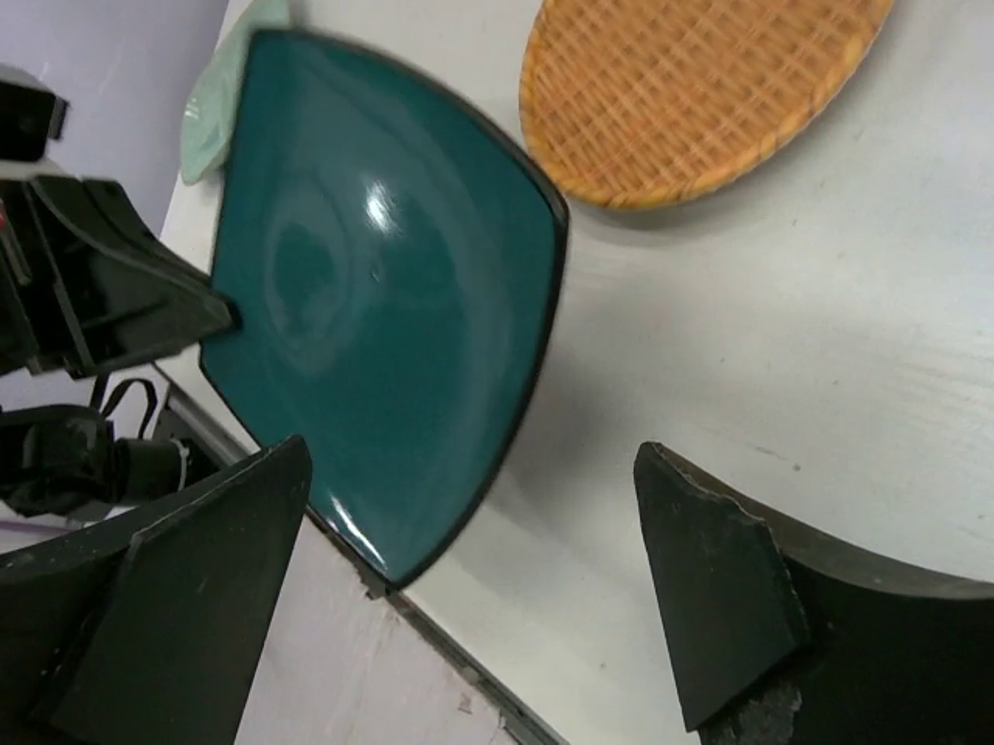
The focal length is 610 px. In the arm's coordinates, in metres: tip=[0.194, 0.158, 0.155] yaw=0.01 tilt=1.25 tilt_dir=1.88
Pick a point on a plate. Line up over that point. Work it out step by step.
Plate: pixel (373, 287)
Going straight down, the gripper lands at: (706, 485)
Error right in the image ≈ -0.071 m
Error up in the image ≈ 0.068 m
Image right, in the arm's axes = (cos(yaw), sin(yaw)) = (cos(0.01), sin(0.01)) = (1.000, 0.010)
Image up, in the arm's axes = (-sin(yaw), cos(yaw)) = (-0.010, 1.000)
Move = error right × image right + error up × image up = -0.071 × (1.000, 0.010) + 0.068 × (-0.010, 1.000) = (-0.072, 0.067) m
New position = tip + move = (0.194, 0.158) + (-0.072, 0.067) = (0.122, 0.225) m
Length of the move = √((-0.072)² + 0.067²) = 0.098 m
Already lined up (within 0.02 m)? 0.098 ≥ 0.02, so no
